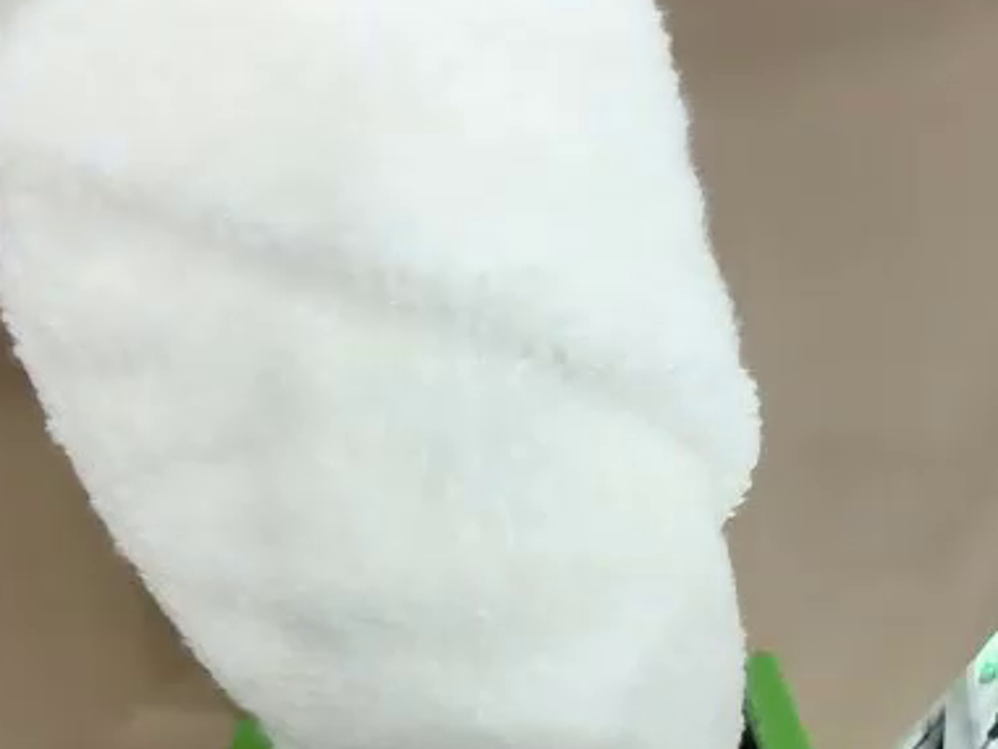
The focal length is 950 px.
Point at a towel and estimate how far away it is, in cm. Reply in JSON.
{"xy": [378, 401], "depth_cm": 8.7}
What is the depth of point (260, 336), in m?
0.084
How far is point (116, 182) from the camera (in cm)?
7.6
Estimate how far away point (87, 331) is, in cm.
8.4
